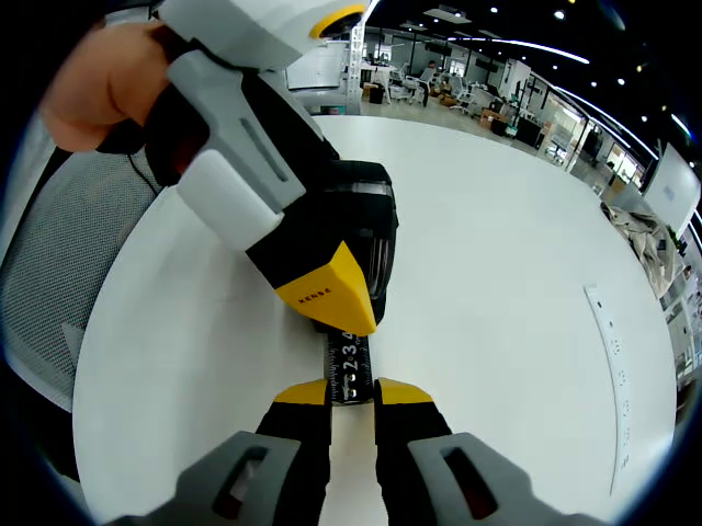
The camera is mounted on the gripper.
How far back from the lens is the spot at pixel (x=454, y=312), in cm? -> 16.1 cm.
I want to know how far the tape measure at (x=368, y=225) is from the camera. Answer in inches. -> 4.0 in.
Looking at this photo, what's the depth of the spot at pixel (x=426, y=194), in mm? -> 251 mm.
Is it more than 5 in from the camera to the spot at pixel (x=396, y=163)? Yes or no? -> Yes.
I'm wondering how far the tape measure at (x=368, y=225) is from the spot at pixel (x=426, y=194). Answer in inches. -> 7.1 in.
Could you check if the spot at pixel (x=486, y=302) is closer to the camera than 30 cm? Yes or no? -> Yes.
